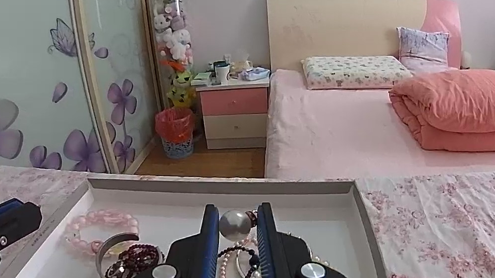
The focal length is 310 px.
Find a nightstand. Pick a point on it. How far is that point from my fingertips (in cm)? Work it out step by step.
Where the fingertips would meet: pixel (240, 220), depth ≈ 12.9 cm
Nightstand: pixel (234, 107), depth ≈ 194.4 cm
Forward = object depth − fingertip depth = 194.4 − 12.9 = 181.5 cm
Right of the fingertips ≈ -2.4 cm
Down from the fingertips ≈ -22.6 cm
Total distance = √(forward² + right² + down²) = √(181.5² + (-2.4)² + (-22.6)²) = 182.9 cm
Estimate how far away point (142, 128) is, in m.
2.06
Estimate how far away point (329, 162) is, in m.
0.99
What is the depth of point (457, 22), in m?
1.72
